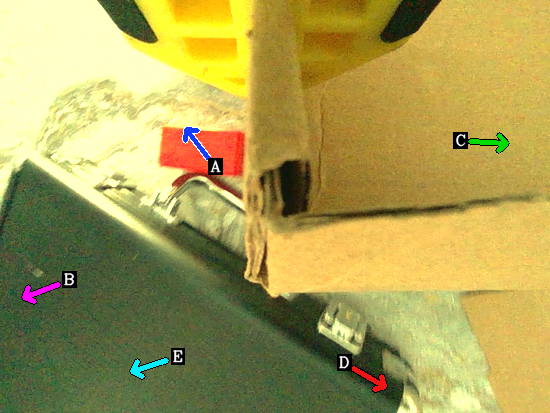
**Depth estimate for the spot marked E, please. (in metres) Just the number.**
0.203

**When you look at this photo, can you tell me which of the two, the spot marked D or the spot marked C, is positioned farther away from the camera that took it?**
spot marked D

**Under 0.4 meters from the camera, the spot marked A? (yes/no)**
yes

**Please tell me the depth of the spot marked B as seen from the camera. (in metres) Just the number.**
0.230

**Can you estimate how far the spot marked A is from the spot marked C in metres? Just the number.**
0.182

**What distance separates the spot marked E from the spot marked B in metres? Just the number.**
0.098

